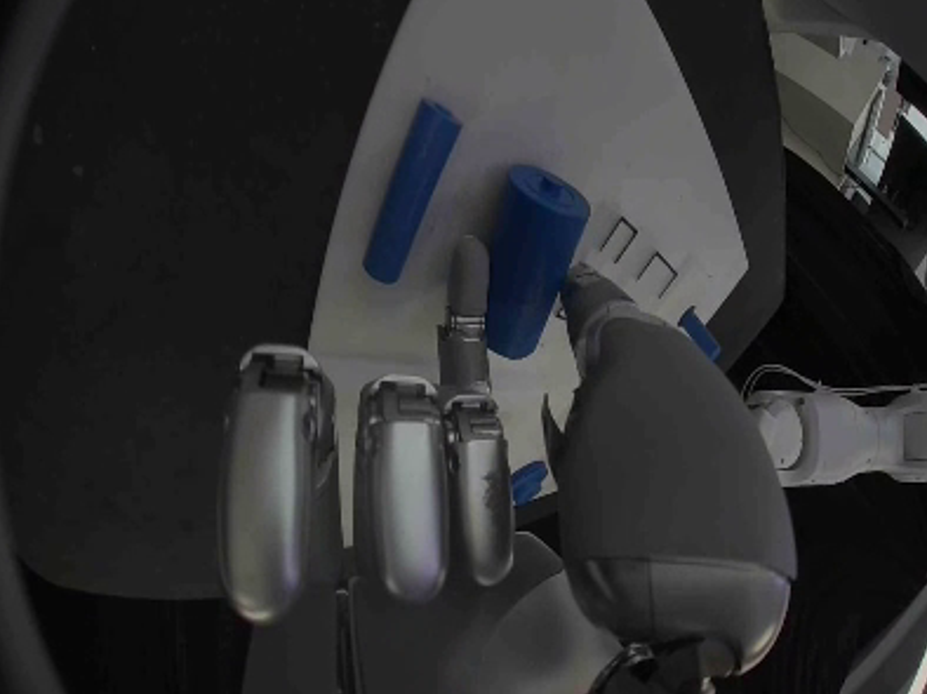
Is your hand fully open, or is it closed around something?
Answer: Your hand is partly closed, with a finger and the thumb on either side of the thick cylinder.
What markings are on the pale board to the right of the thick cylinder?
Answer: dark, open-sided rectangular outlines
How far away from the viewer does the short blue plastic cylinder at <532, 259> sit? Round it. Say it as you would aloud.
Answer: eleven centimetres
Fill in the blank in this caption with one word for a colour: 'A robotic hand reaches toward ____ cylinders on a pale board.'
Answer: Blue
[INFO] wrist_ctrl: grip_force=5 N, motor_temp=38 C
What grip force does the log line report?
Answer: The log line reports a grip force of 5 N.
